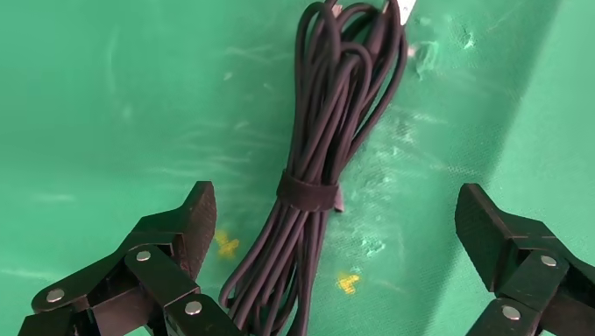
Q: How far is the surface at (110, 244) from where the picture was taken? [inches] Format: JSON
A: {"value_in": 7.4}
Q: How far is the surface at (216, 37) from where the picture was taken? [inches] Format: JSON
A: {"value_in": 6.7}
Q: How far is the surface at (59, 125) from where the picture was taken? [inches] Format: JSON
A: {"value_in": 7.1}
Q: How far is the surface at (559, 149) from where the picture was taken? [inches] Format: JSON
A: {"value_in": 7.0}
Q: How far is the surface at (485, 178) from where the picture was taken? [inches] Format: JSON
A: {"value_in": 7.1}
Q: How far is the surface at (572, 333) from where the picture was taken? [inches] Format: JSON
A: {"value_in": 3.9}
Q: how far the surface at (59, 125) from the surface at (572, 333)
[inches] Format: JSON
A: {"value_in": 8.3}
